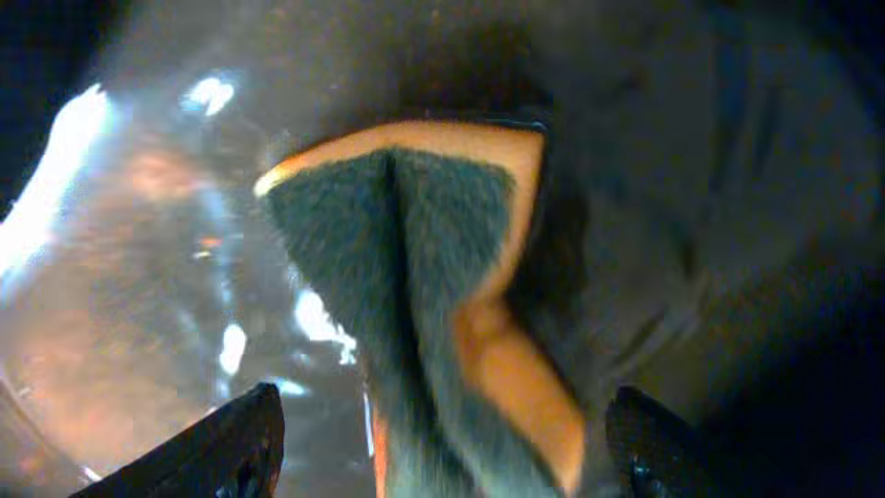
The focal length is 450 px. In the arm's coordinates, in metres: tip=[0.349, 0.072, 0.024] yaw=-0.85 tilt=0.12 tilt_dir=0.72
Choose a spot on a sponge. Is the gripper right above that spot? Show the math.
Sponge: pixel (416, 278)
Going straight down, the gripper lands at: (441, 408)
Gap right in the image ≈ -0.005 m
Gap up in the image ≈ 0.029 m
Image right, in the arm's axes = (cos(yaw), sin(yaw)) = (cos(-0.85), sin(-0.85)) = (0.660, -0.751)
Image up, in the arm's axes = (-sin(yaw), cos(yaw)) = (0.751, 0.660)
Move = gap right * image right + gap up * image up = -0.005 * (0.660, -0.751) + 0.029 * (0.751, 0.660) = (0.018, 0.023) m
Goal = tip + move = (0.349, 0.072) + (0.018, 0.023) = (0.367, 0.095) m
Distance to move = sqrt(0.018^2 + 0.023^2) = 0.029 m
Lined up (within 0.02 m)? 0.029 >= 0.02, so no
